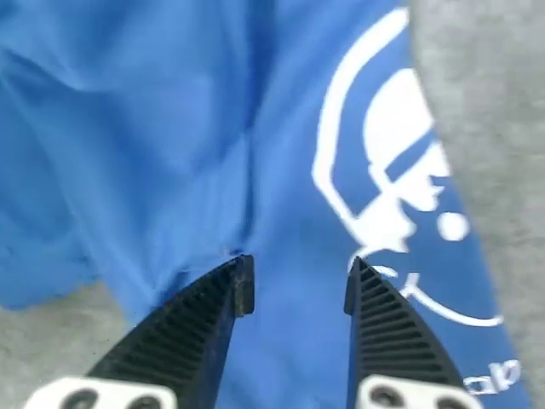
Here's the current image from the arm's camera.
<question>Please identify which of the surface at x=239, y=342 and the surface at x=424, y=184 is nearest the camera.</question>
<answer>The surface at x=424, y=184</answer>
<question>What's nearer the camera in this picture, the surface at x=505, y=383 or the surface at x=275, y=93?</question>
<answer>The surface at x=275, y=93</answer>
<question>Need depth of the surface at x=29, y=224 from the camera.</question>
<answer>About 160 mm</answer>
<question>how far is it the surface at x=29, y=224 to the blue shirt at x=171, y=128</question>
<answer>About 74 mm</answer>
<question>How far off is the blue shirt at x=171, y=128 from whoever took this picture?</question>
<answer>About 148 mm</answer>
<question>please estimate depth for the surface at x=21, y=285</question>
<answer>About 169 mm</answer>
